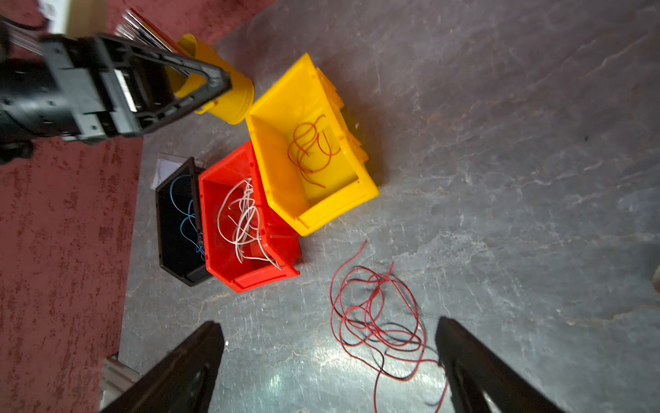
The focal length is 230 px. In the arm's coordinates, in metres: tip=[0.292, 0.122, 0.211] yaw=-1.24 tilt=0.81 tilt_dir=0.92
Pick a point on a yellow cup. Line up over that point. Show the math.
Yellow cup: pixel (229, 104)
Spot straight below the gripper: (417, 279)
Gap right in the image ≈ -0.294 m
Gap up in the image ≈ 0.269 m
Image right, in the arm's axes = (cos(yaw), sin(yaw)) = (cos(-1.24), sin(-1.24)) = (0.325, -0.946)
Image up, in the arm's axes = (-sin(yaw), cos(yaw)) = (0.946, 0.325)
Move = gap right × image right + gap up × image up = -0.294 × (0.325, -0.946) + 0.269 × (0.946, 0.325) = (0.159, 0.366) m
New position = tip + move = (0.292, 0.122) + (0.159, 0.366) = (0.451, 0.488) m
Distance to move = √(0.159² + 0.366²) = 0.399 m
Already lined up (within 0.02 m)? 0.399 ≥ 0.02, so no
